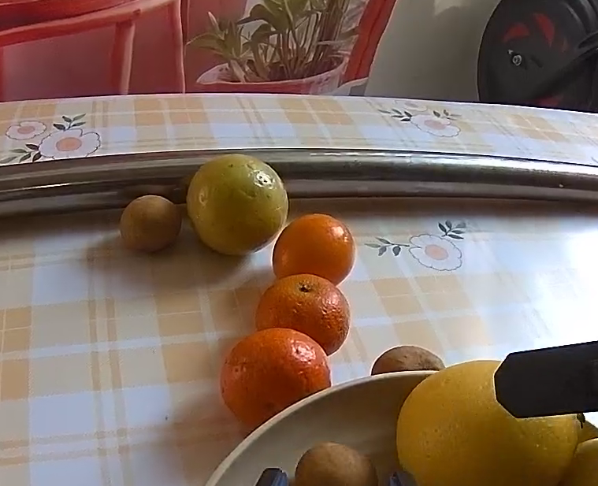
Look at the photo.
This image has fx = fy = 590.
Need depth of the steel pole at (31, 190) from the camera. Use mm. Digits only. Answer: 268
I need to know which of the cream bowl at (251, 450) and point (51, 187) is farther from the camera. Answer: point (51, 187)
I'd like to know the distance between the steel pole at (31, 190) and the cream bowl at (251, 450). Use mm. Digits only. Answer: 175
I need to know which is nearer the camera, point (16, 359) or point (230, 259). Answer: point (16, 359)
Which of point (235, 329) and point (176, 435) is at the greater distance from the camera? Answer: point (235, 329)
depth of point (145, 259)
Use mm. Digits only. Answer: 272
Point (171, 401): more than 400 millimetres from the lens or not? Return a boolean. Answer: false
